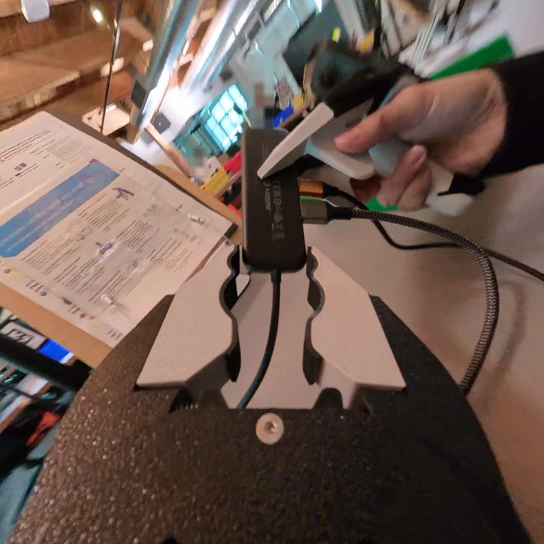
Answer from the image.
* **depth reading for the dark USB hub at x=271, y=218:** 14.6 centimetres
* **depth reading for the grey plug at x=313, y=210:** 15.3 centimetres
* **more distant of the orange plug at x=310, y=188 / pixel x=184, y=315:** The orange plug at x=310, y=188
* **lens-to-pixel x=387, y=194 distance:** 18.7 centimetres
